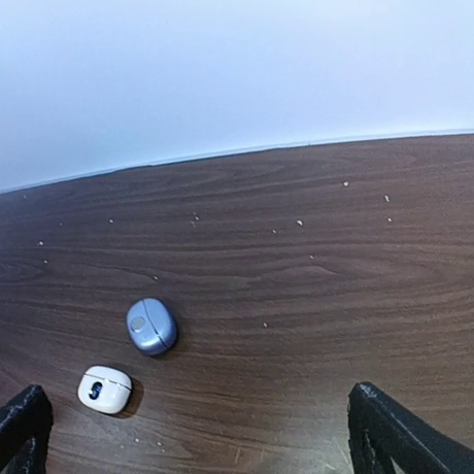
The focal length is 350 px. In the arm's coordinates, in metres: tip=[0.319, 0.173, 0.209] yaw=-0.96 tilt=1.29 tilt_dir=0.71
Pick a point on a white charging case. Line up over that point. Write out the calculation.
White charging case: at (105, 386)
Spot straight below the gripper: below the picture
Gap right in the picture ≈ -0.152 m
Gap up in the picture ≈ 0.092 m
Picture right, in the arm's axes = (cos(yaw), sin(yaw)) = (cos(-0.96), sin(-0.96)) = (0.574, -0.819)
Picture up, in the arm's axes = (-sin(yaw), cos(yaw)) = (0.819, 0.574)
Move = gap right × picture right + gap up × picture up = -0.152 × (0.574, -0.819) + 0.092 × (0.819, 0.574) = (-0.012, 0.177) m
New position = tip + move = (0.319, 0.173) + (-0.012, 0.177) = (0.307, 0.350) m
Length of the move = √((-0.012)² + 0.177²) = 0.177 m
Already lined up (within 0.02 m)? 0.177 ≥ 0.02, so no
